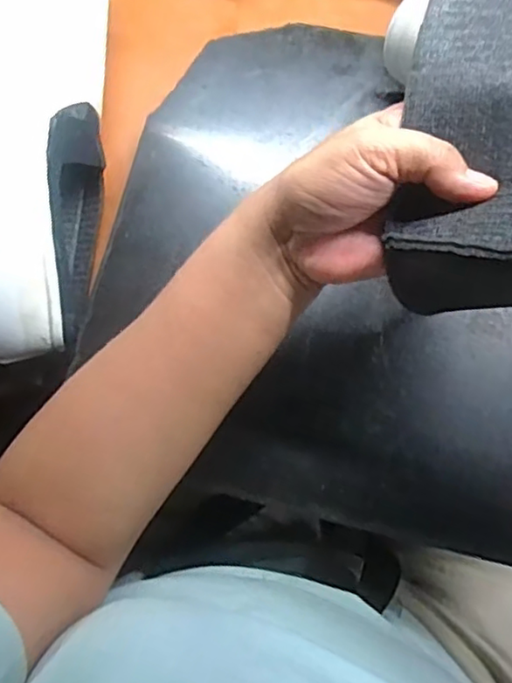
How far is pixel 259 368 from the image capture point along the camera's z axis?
32.2 centimetres

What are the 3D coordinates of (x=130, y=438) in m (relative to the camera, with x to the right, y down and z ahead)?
(-0.062, 0.046, 0.310)

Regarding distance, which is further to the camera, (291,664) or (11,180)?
(11,180)

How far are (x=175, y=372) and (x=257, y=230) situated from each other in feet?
0.266

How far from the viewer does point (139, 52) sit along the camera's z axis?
0.425 meters

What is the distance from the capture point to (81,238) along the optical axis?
1.406 ft

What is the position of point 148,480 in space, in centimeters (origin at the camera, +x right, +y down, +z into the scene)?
(-5.5, 6.9, 32.5)

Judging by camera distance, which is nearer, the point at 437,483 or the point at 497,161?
the point at 497,161

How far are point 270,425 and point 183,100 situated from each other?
0.751 ft

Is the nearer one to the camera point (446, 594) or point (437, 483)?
point (437, 483)

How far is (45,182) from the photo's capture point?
14.61 inches

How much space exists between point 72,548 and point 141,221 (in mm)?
202

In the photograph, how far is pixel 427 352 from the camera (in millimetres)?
389

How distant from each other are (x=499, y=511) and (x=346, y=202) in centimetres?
22.5

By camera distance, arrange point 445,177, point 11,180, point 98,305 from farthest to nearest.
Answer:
point 98,305 → point 11,180 → point 445,177

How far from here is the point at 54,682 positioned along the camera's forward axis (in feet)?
0.807

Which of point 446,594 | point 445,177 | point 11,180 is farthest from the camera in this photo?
point 446,594

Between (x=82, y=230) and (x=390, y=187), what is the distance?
0.250 meters

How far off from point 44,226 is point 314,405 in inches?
7.85

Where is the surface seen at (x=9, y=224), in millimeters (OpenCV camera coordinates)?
(-147, -71, 360)

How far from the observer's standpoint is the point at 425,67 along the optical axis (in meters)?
0.258

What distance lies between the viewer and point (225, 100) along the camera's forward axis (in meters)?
0.410

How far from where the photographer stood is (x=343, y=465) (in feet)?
1.255
